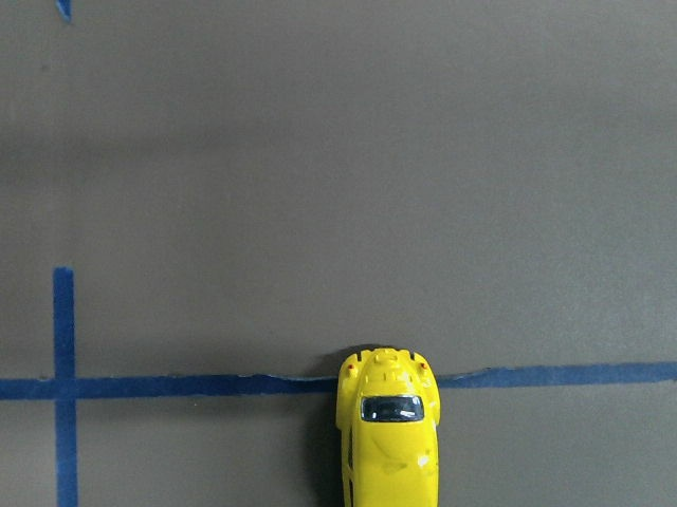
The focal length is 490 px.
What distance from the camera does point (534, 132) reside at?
242 millimetres

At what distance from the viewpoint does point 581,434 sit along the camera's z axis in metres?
0.238

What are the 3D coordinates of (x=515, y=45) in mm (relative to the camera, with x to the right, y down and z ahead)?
(88, -103, 243)

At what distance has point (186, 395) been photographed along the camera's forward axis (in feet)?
0.768

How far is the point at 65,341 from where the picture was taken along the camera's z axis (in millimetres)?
233

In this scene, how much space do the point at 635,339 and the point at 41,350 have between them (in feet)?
0.944

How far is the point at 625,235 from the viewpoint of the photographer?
0.241 m

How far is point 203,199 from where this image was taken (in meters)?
0.237

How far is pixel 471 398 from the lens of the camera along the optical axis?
0.778 ft

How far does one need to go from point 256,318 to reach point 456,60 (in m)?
0.161

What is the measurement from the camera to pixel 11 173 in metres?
0.235

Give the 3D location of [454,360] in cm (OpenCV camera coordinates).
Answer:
(5.6, 5.3, 23.7)

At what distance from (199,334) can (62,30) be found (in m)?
0.163

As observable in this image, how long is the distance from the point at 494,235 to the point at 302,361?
11.2cm

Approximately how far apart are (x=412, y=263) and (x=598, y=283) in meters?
0.092

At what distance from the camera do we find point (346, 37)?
0.792 ft

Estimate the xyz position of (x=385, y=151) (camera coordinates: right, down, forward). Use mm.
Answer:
(22, -49, 240)

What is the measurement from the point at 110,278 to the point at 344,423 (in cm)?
13.0
